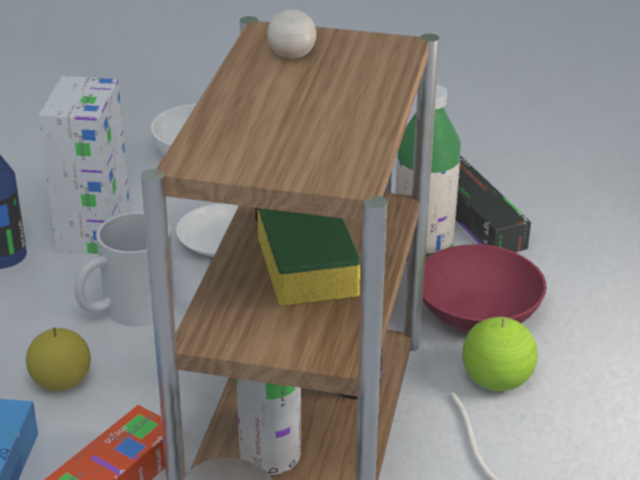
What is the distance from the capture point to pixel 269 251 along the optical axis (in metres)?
1.055

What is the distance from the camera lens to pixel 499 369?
118.1 centimetres

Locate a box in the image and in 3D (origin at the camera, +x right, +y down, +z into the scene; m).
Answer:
(84, 159), at (-0.246, -0.084, 1.336)

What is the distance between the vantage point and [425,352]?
1267 millimetres

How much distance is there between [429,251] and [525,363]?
23.3cm

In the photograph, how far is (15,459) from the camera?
1.104m

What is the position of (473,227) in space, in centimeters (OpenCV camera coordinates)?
(17.1, -1.4, 142.7)

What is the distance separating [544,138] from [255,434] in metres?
0.711

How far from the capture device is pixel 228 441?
44.71 inches

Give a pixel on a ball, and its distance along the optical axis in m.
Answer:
(291, 34), 1.024 m

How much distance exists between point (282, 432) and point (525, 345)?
259 mm

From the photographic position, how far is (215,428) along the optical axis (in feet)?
3.771

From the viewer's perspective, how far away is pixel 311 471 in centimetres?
110.5

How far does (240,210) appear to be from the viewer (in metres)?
1.155

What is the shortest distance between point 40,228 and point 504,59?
72.4 cm

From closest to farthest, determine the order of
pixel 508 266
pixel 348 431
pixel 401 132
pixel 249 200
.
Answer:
pixel 249 200 < pixel 401 132 < pixel 348 431 < pixel 508 266

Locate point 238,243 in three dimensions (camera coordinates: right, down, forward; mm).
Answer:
(-71, 3, 1111)

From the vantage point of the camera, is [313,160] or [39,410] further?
[39,410]
